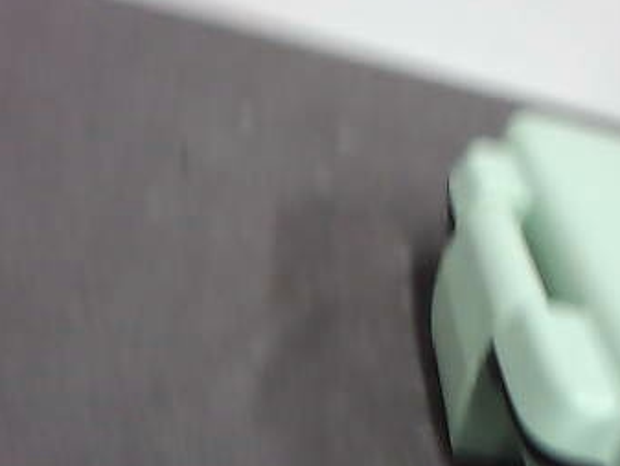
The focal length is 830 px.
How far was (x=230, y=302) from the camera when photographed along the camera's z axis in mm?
348

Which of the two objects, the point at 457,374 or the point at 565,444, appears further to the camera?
the point at 457,374

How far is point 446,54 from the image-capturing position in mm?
713

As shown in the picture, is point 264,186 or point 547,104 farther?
point 547,104

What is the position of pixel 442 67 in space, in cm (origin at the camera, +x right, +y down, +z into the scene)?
(10.9, -13.6, 69.5)

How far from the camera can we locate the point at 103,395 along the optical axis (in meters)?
0.287

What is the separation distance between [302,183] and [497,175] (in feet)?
0.458

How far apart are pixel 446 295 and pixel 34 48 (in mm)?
292

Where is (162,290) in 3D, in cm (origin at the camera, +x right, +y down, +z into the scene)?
(-5.9, 2.3, 34.3)

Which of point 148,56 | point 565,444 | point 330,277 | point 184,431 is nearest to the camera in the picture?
point 565,444

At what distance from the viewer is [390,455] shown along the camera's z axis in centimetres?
29.7

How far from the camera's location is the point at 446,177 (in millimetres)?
513

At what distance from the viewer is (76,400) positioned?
282 millimetres

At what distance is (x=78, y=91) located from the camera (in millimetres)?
471

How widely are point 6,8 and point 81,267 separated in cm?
26.2

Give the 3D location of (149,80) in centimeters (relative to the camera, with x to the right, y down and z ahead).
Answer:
(-9.2, -8.8, 51.0)

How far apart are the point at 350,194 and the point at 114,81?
14.9 cm

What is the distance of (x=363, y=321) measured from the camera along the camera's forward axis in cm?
36.2

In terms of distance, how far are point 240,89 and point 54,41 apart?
0.357ft

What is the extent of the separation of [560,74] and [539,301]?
0.505 meters

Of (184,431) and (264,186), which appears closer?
(184,431)

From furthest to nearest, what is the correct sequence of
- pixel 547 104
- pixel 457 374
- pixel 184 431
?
pixel 547 104
pixel 457 374
pixel 184 431

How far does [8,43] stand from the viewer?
0.498 meters
